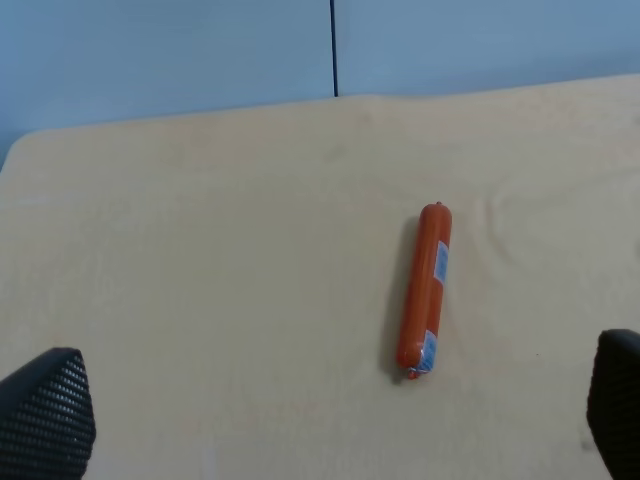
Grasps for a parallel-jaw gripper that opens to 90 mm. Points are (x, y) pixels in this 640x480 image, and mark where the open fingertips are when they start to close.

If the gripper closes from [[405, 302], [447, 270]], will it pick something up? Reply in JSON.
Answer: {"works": false, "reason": "too_narrow"}

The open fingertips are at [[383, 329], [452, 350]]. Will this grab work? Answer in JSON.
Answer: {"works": false, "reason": "off_balance"}

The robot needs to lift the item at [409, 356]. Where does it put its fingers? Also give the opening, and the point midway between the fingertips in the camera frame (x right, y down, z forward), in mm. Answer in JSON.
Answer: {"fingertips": [[395, 281], [457, 290]], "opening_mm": 49, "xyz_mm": [82, 36, 483]}

